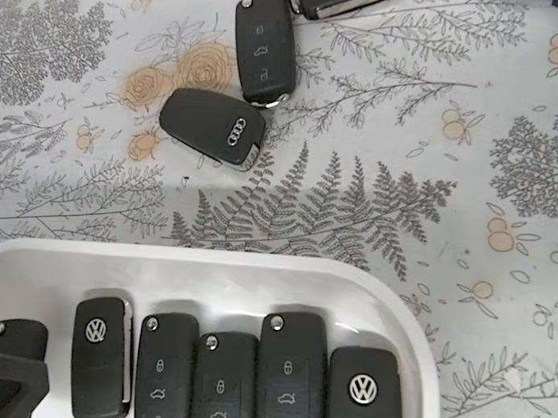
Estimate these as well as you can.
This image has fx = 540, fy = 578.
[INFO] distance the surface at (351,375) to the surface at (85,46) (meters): 0.277
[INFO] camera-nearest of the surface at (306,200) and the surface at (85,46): surface at (306,200)
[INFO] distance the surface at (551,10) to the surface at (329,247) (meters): 0.163
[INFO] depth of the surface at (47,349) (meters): 0.315
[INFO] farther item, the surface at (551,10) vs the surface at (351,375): surface at (551,10)
